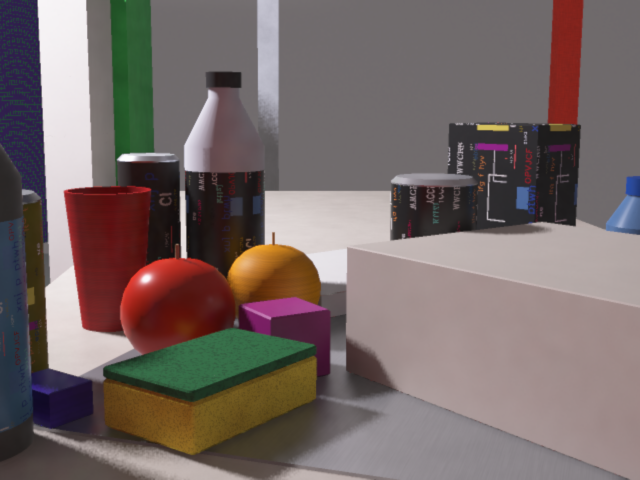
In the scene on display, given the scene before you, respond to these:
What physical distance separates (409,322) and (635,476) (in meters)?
0.161

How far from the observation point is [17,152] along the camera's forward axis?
5.133m

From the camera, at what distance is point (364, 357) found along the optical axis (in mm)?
559

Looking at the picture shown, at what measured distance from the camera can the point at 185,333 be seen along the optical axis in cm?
55.5

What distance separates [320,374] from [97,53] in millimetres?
1286

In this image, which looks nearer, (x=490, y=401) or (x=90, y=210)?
(x=490, y=401)

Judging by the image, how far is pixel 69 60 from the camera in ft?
5.237

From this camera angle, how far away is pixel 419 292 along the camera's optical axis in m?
0.513

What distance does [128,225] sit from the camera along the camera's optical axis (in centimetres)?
66.6

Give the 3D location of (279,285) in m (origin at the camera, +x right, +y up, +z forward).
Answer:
(-0.030, -0.034, 0.638)

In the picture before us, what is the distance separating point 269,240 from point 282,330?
1.977 ft

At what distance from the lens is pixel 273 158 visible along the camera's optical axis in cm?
223.4

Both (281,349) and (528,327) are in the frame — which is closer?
(528,327)

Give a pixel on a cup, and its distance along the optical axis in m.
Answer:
[106,248], 0.662 m

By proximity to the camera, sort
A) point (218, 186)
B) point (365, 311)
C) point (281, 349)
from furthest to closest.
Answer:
1. point (218, 186)
2. point (365, 311)
3. point (281, 349)

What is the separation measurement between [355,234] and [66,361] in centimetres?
64.5

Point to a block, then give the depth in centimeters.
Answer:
(60, 398), 47.4 centimeters

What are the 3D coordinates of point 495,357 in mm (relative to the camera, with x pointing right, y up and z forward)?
(96, -64, 470)

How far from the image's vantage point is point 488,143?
74.8 cm
